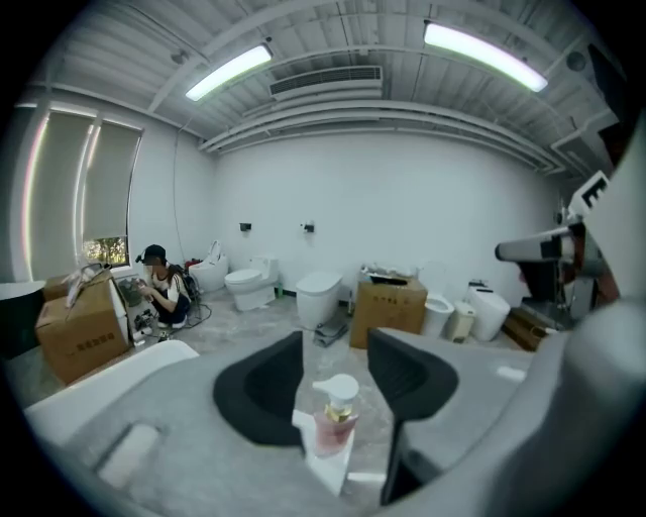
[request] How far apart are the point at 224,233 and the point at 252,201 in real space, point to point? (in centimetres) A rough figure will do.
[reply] 87
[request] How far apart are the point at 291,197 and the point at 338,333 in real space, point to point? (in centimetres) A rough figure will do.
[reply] 185
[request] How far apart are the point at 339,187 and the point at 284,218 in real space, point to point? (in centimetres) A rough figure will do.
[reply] 90
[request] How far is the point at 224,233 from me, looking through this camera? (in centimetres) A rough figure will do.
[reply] 249
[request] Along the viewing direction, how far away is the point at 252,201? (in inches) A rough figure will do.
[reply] 89
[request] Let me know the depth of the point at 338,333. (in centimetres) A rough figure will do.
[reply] 138
